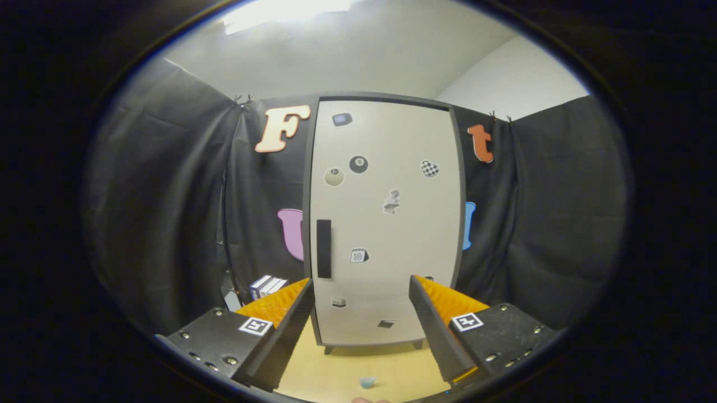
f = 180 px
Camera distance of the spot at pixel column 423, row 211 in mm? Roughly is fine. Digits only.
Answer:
398
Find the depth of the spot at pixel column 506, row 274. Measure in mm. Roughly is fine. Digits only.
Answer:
847
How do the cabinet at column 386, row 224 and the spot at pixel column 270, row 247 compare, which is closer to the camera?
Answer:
cabinet at column 386, row 224
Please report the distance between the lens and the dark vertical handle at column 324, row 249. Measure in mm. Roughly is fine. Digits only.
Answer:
390
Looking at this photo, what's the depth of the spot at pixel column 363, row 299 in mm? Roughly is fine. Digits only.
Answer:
408
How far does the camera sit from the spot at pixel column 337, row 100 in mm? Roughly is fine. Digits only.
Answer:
393
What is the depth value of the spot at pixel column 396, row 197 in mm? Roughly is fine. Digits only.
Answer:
395
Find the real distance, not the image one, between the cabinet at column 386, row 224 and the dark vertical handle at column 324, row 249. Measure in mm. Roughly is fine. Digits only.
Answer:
151
